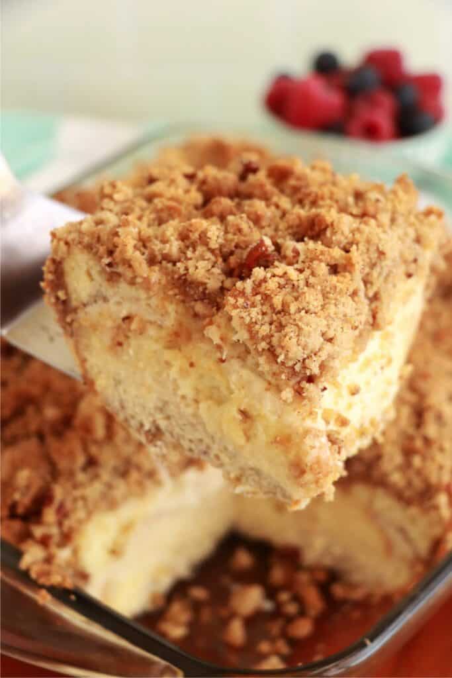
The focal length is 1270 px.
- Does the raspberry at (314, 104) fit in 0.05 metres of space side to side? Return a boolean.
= true
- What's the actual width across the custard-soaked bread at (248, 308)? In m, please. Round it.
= 0.08
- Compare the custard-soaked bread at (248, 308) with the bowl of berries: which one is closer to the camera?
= custard-soaked bread
